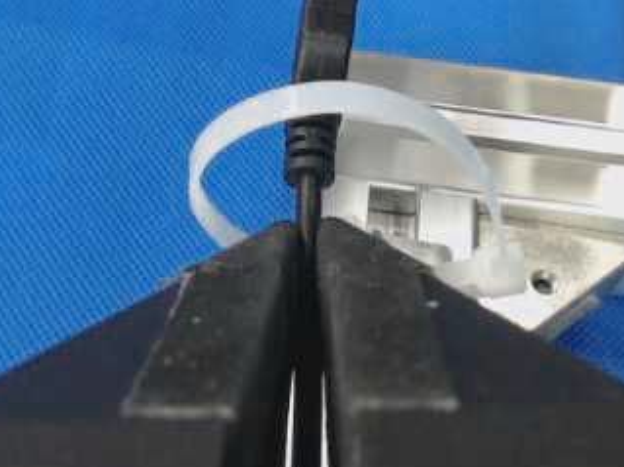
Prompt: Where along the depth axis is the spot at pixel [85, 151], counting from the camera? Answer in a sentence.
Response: The camera is 0.243 m from the spot at pixel [85, 151].

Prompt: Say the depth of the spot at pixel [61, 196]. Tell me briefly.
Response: About 0.238 m.

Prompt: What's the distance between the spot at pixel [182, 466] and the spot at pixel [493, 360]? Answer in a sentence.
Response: The distance is about 0.030 m.

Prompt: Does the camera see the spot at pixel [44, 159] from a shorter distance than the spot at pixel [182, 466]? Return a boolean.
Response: false

